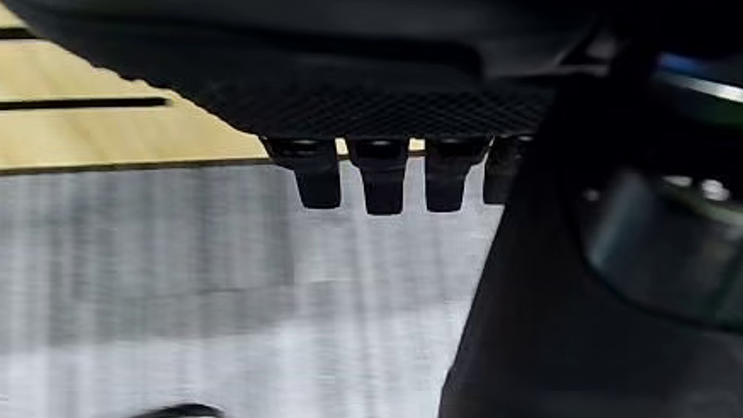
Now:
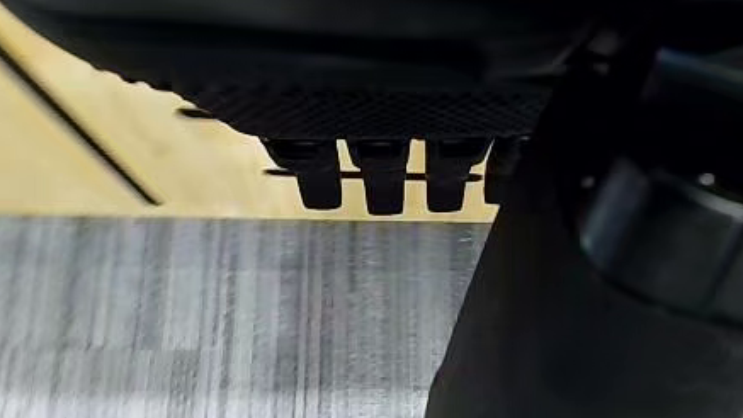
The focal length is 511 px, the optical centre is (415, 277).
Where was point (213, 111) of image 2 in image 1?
on the gripper
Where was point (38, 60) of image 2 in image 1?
out of view
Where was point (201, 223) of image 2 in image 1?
hidden
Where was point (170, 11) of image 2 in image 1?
on the gripper
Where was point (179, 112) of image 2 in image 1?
hidden
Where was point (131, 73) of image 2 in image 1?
on the gripper
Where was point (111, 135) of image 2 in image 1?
hidden
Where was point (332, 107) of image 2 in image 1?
on the gripper
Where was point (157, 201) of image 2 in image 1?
hidden
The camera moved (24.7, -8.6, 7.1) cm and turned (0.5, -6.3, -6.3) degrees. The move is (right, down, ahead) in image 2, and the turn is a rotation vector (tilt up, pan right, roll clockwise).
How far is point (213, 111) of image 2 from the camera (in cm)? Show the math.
In image 1: it moves with the camera, so can't triangulate
Depth ≈ 7.5 cm
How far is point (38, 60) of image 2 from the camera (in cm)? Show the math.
In image 1: out of view, so can't triangulate
Depth ≈ 29.3 cm
